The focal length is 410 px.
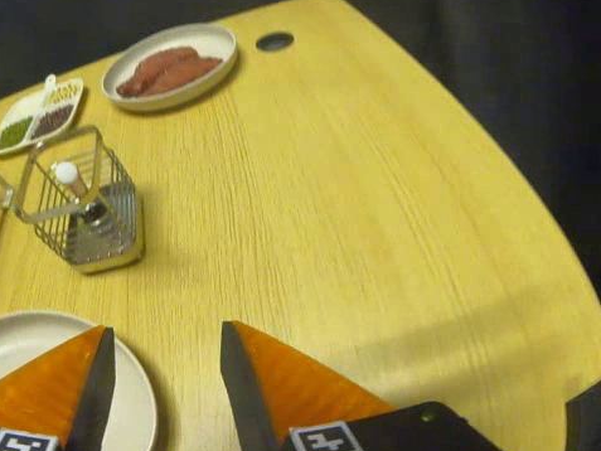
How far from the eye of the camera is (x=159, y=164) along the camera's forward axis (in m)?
0.410

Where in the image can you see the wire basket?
[88, 212]

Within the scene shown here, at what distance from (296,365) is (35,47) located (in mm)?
809

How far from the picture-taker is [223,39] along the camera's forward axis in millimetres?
530

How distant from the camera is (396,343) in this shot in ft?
0.828

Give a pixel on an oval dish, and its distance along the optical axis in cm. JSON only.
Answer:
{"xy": [170, 67], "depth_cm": 50.9}

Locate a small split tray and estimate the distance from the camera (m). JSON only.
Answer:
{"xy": [38, 116], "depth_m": 0.503}

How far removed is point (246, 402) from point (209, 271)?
0.705 ft

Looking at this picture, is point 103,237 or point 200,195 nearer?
point 103,237

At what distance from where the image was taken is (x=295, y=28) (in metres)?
0.568

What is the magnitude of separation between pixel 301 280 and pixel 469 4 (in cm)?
68.7

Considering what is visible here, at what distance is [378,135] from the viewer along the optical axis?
376 millimetres

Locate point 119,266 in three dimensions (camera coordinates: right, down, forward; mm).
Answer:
(-153, 44, 331)

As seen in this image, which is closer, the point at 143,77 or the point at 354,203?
the point at 354,203

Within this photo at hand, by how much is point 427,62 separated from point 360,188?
673mm

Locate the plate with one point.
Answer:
[11, 362]

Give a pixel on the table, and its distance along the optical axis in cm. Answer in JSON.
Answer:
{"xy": [359, 204], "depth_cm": 32.9}

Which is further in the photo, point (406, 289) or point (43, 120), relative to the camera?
point (43, 120)

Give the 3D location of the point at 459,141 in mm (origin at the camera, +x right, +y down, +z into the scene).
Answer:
(148, -78, 348)

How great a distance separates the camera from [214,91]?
0.485 metres

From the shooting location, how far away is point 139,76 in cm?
50.7

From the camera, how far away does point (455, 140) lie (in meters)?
0.351
